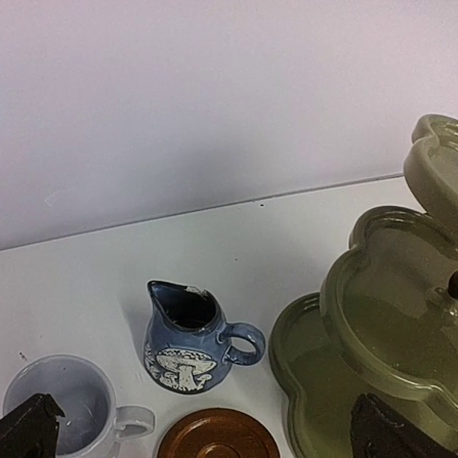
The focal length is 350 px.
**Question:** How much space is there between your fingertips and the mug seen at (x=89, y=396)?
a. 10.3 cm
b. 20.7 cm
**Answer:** b

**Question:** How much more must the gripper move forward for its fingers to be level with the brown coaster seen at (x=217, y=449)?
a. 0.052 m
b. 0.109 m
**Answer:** b

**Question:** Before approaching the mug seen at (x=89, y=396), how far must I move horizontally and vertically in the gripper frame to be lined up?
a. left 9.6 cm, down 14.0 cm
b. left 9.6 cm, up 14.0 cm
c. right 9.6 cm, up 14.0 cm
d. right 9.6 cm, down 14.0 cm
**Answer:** a

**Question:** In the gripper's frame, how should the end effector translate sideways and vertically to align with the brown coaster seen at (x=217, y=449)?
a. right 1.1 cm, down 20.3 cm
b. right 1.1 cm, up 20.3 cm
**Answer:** a

